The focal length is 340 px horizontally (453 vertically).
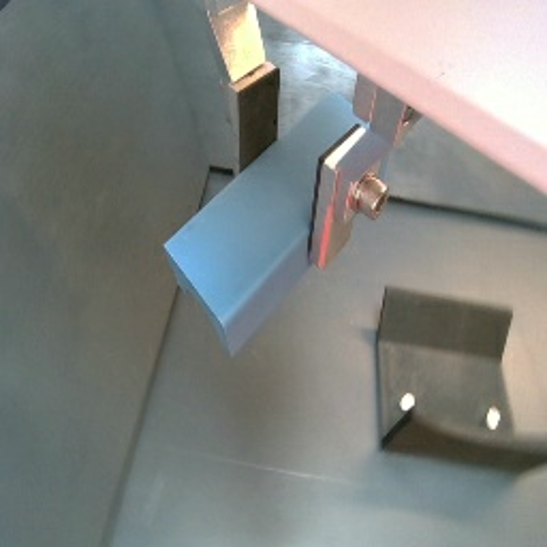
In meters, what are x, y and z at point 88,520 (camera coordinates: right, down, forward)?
(-0.129, 0.133, 0.240)

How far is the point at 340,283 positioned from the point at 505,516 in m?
0.203

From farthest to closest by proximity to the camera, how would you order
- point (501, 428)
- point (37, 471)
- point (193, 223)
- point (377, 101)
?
point (501, 428)
point (37, 471)
point (193, 223)
point (377, 101)

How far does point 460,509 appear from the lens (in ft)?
0.889

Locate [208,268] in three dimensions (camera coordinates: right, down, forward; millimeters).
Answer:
(-24, -2, 138)

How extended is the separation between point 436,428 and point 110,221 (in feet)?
0.961

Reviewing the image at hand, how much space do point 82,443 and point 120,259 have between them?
117 mm

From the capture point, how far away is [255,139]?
158mm

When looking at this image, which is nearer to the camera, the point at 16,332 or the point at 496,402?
the point at 16,332

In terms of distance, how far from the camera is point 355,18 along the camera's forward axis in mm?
71

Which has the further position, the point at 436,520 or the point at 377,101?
the point at 436,520

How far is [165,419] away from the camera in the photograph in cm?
29.3

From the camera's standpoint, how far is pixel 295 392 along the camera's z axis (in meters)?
0.308

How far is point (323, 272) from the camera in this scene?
367 millimetres

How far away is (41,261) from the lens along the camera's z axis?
248 millimetres

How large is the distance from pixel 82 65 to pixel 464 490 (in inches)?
17.27

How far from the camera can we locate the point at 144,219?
32.6cm

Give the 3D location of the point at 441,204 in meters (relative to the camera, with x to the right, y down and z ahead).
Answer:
(0.212, -0.065, 0.404)

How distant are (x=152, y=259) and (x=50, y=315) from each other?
100 millimetres

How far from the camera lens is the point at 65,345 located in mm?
250

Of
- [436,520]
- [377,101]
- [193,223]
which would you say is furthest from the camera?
[436,520]

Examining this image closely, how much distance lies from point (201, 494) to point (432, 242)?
319 mm

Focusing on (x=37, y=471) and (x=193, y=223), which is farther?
(x=37, y=471)
